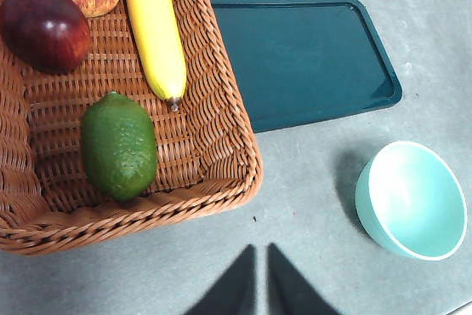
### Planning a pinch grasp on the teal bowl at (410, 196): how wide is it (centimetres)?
Maybe 11.8 centimetres.

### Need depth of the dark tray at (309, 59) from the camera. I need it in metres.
Roughly 0.460 metres.

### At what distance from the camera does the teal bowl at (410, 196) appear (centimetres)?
It's about 44.7 centimetres away.

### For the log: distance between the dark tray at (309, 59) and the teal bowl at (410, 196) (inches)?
~7.8 inches

